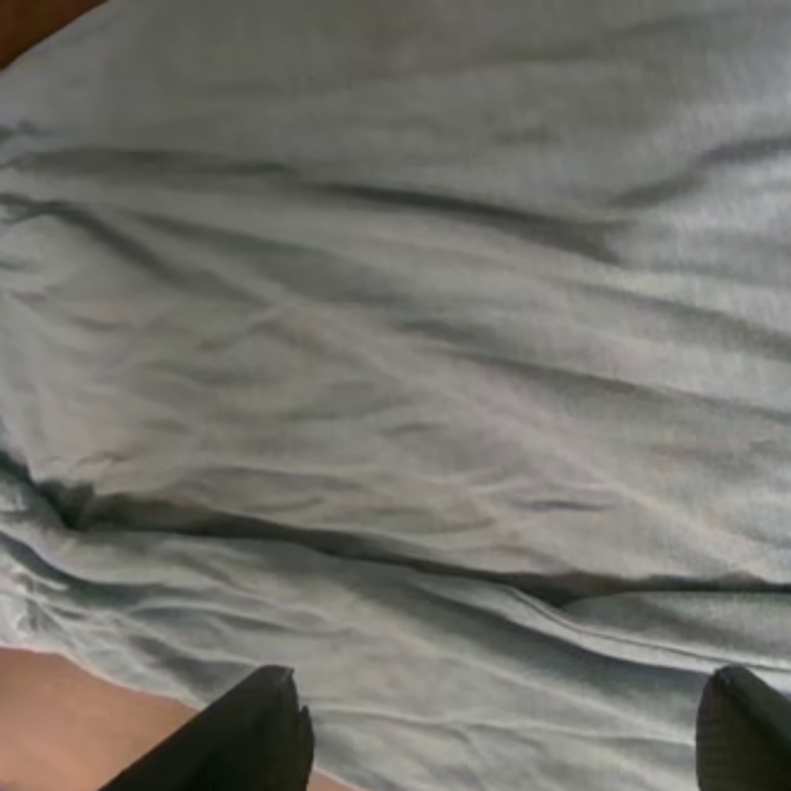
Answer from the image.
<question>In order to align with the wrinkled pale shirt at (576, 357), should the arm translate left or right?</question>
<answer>right</answer>
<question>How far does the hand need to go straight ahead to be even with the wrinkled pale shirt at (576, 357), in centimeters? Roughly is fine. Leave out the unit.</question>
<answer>12</answer>
